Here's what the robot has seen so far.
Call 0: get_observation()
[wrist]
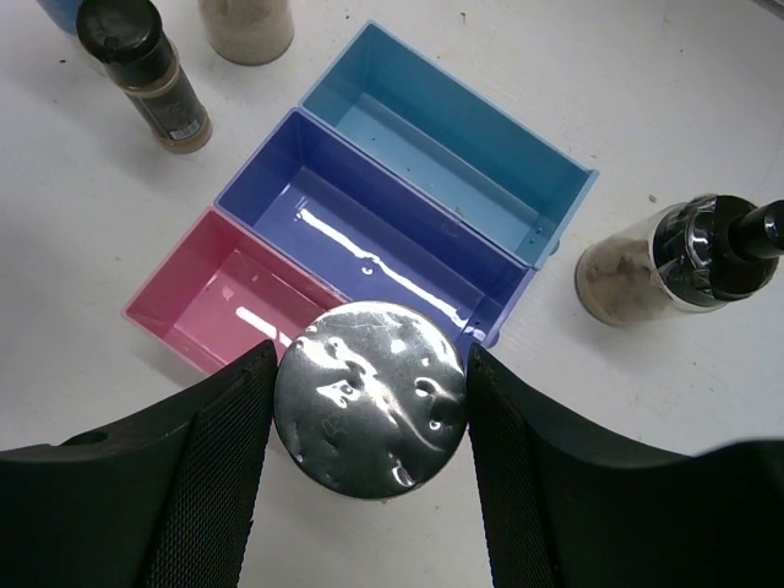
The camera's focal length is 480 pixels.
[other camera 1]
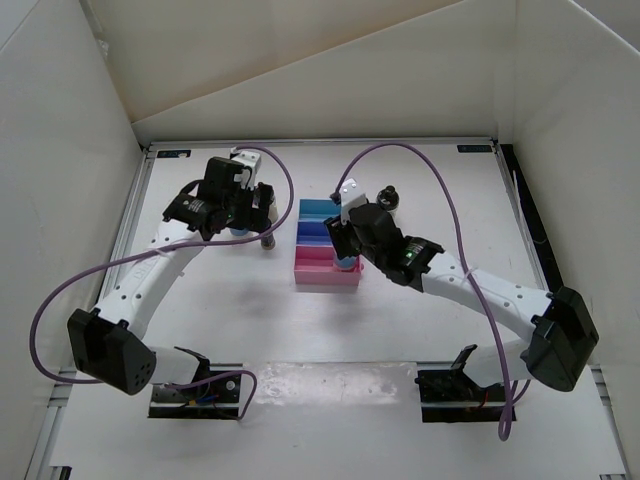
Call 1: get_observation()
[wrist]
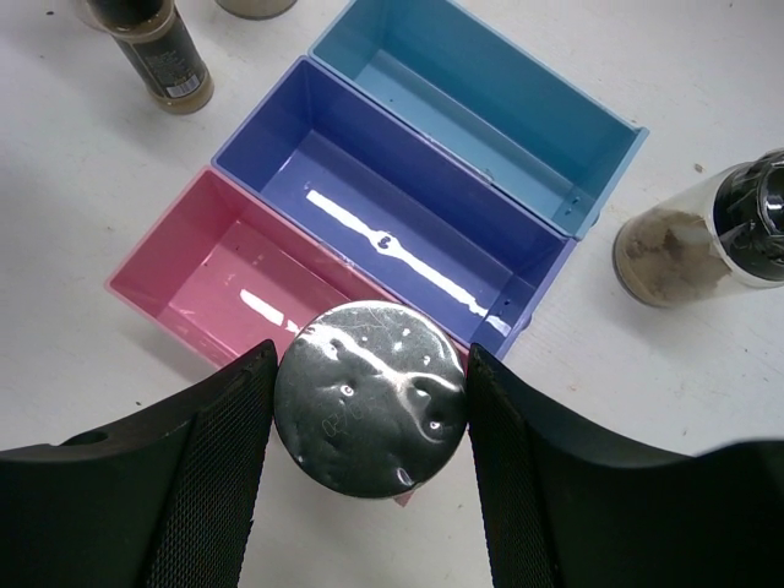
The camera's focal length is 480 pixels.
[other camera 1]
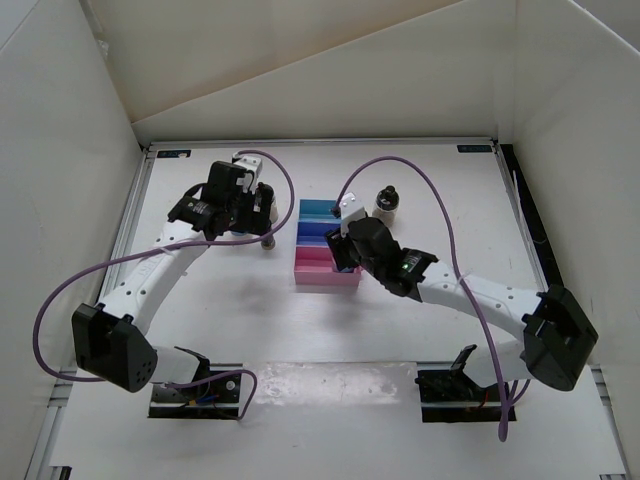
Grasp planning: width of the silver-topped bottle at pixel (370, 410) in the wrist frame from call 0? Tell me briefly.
Somewhere near 5.4 centimetres.

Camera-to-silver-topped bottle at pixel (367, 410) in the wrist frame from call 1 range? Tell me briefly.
Around 13.0 centimetres.

